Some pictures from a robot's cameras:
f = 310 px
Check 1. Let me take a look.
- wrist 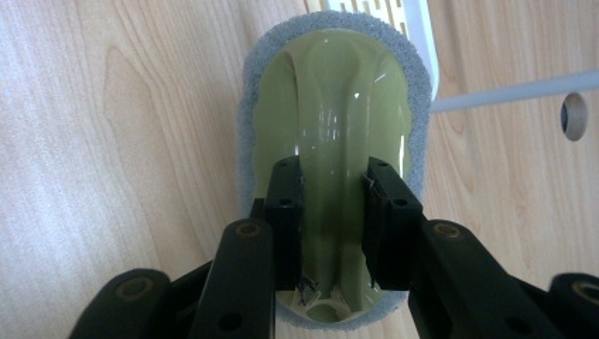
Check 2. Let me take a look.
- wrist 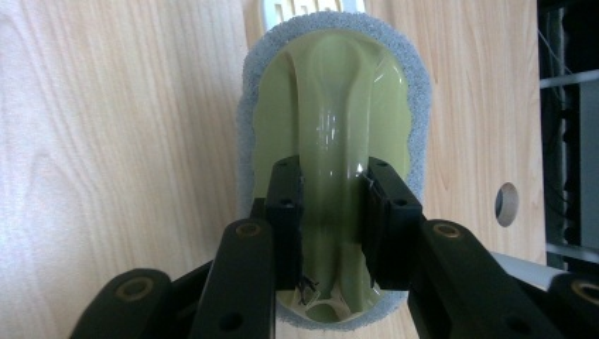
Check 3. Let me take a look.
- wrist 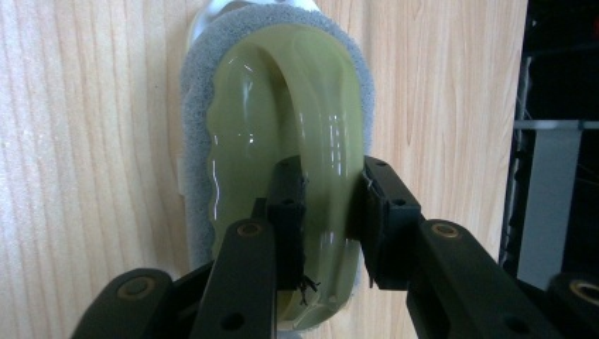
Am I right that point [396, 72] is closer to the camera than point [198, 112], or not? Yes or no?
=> No.
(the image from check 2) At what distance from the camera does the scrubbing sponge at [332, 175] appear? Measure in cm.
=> 9.2 centimetres.
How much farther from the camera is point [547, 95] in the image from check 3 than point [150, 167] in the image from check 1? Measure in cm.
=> 146.9 centimetres.
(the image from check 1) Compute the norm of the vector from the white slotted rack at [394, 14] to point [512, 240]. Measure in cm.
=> 22.8 centimetres.
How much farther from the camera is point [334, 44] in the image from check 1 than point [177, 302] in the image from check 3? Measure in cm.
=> 3.0 centimetres.
